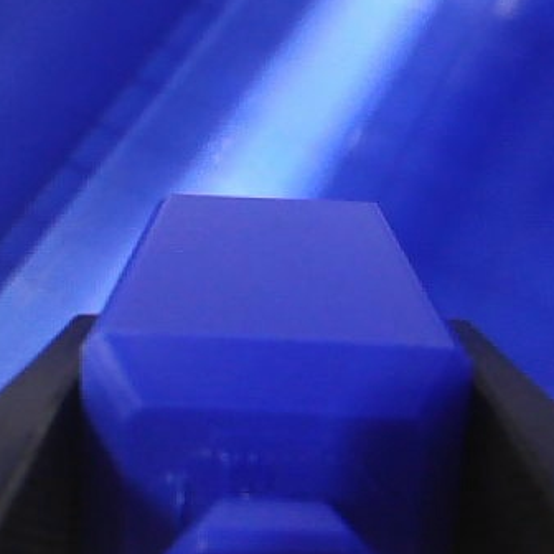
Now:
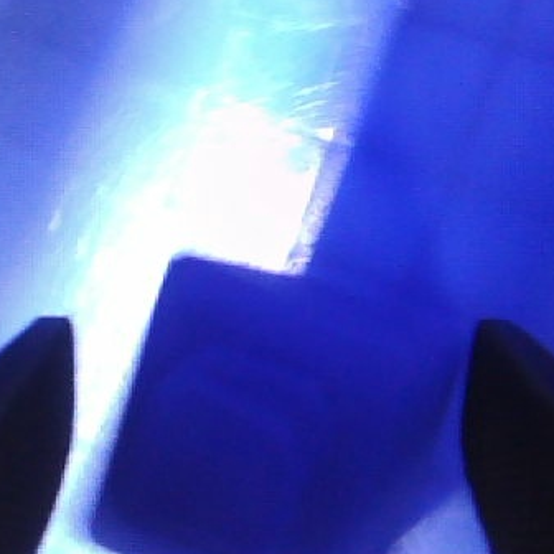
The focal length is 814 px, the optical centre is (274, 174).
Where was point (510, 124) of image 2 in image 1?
[387, 212]
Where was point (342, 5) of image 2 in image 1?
[308, 150]
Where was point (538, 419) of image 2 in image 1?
on the gripper
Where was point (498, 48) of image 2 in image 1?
[384, 177]
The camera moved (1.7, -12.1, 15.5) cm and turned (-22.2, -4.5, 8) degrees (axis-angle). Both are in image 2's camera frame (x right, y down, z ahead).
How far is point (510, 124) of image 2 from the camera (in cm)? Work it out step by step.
Same point in image 1: (387, 212)
Lens distortion: small
Without the rotation = (387, 212) rotated by (22.2, 4.5, -8) degrees = (444, -139)
Shift in y = -139 − 124 = -263 px
Pixels from centre = -139 − 174 = -313 px
Depth = (focal length × move down − pixels from centre × move ahead) ÷ shift = (814 × (-12.1) − (-313) × 15.5) ÷ (-263) = (-9849.4 − (-4851.5)) ÷ (-263) = -4997.9 ÷ (-263) = 19.0 cm
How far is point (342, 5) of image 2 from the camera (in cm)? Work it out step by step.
Same point in image 1: (308, 150)
Lens distortion: small
Without the rotation = (308, 150) rotated by (22.2, 4.5, -8) degrees = (351, -197)
Shift in y = -197 − 5 = -202 px
Pixels from centre = -197 − 174 = -371 px
Depth = (focal length × move down − pixels from centre × move ahead) ÷ shift = (814 × (-12.1) − (-371) × 15.5) ÷ (-202) = (-9849.4 − (-5750.5)) ÷ (-202) = -4098.9 ÷ (-202) = 20.3 cm
